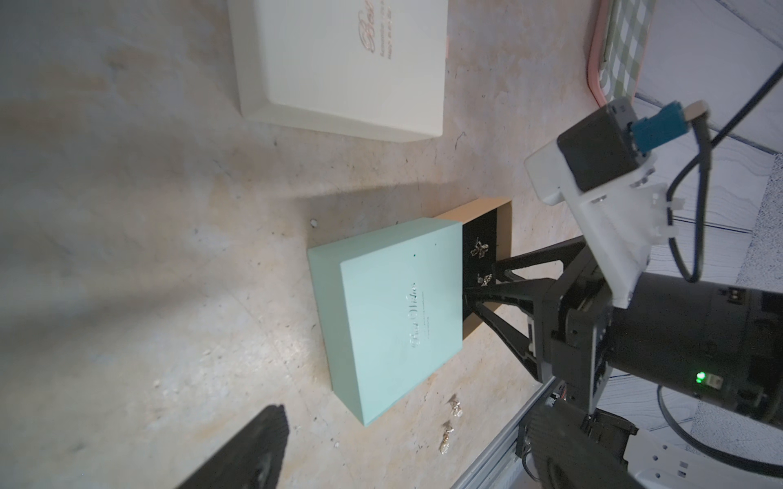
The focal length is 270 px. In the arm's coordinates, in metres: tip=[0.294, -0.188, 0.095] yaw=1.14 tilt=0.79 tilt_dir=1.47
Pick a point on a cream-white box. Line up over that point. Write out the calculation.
Cream-white box: pixel (341, 65)
Where the gripper would land: (299, 329)
Offset right in the image ≈ 0.011 m
Offset up in the image ≈ 0.115 m
Image right, in the arm's axes = (cos(yaw), sin(yaw)) = (cos(1.14), sin(1.14)) = (0.418, 0.909)
Image up, in the arm's axes = (-sin(yaw), cos(yaw)) = (-0.909, 0.418)
Move = offset right × image right + offset up × image up = 0.011 × (0.418, 0.909) + 0.115 × (-0.909, 0.418) = (-0.100, 0.058) m
New position = tip + move = (0.294, -0.188) + (-0.100, 0.058) = (0.194, -0.130) m
Length of the move = √((-0.100)² + 0.058²) = 0.116 m
Already lined up (within 0.02 m)? 0.116 ≥ 0.02, so no
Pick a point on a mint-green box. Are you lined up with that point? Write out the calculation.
Mint-green box: pixel (387, 276)
Where the gripper would land: (299, 329)
Offset right in the image ≈ 0.032 m
Offset up in the image ≈ 0.030 m
Image right, in the arm's axes = (cos(yaw), sin(yaw)) = (cos(1.14), sin(1.14)) = (0.418, 0.909)
Image up, in the arm's axes = (-sin(yaw), cos(yaw)) = (-0.909, 0.418)
Move = offset right × image right + offset up × image up = 0.032 × (0.418, 0.909) + 0.030 × (-0.909, 0.418) = (-0.014, 0.042) m
New position = tip + move = (0.294, -0.188) + (-0.014, 0.042) = (0.280, -0.146) m
Length of the move = √((-0.014)² + 0.042²) = 0.044 m
Lined up (within 0.02 m)? 0.044 ≥ 0.02, so no
